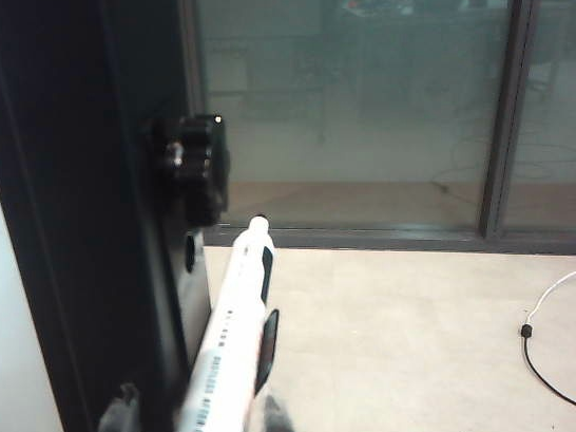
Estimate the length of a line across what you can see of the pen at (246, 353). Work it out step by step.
Physical size ≈ 1.8 cm
Endpoints: (202, 341), (274, 361)
Size in the image = √((274 − 202)² + (361 − 341)²) = 75 px
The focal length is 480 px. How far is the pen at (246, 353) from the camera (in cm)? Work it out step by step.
Depth = focal length × physical size ÷ size in the image = 480 × 1.8 ÷ 75 = 11.5 cm
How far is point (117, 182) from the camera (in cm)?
8.3
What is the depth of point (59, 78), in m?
0.076
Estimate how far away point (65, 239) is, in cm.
9.0
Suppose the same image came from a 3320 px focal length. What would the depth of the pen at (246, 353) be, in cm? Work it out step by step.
Depth = focal length × physical size ÷ size in the image = 3320 × 1.8 ÷ 75 = 79.7 cm
